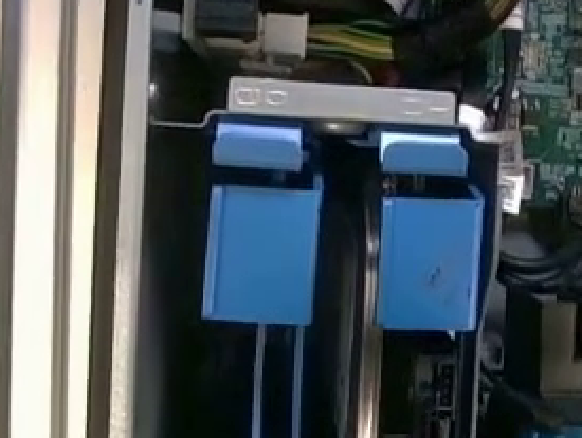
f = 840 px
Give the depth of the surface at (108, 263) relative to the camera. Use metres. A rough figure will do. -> 0.15 metres
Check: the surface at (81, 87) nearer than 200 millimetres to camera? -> no
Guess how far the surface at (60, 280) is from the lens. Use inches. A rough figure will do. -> 13 inches
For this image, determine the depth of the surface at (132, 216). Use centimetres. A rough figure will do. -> 15 centimetres
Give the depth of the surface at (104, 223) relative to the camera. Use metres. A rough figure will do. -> 0.15 metres
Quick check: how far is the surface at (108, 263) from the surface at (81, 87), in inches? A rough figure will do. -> 7 inches
